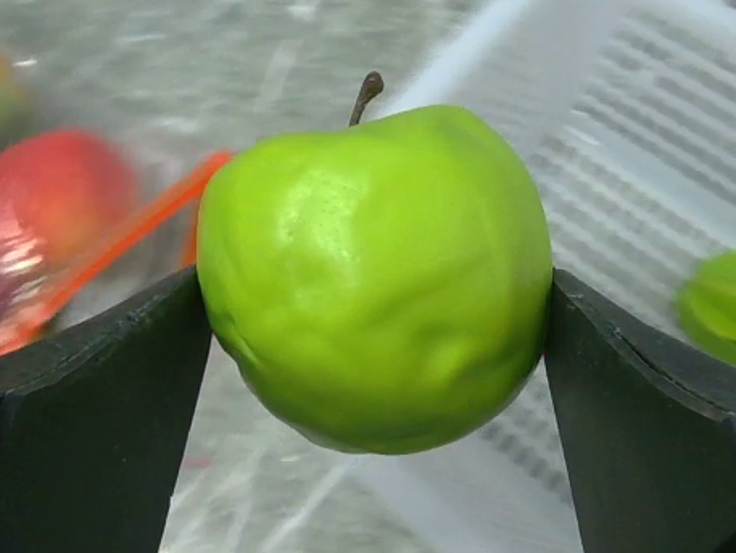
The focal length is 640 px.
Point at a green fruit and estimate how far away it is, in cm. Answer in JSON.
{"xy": [376, 265], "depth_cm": 11.2}
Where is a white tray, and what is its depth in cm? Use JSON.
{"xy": [680, 129], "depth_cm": 35.0}
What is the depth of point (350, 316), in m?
0.11
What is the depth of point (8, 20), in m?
0.43
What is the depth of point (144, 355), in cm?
10.9
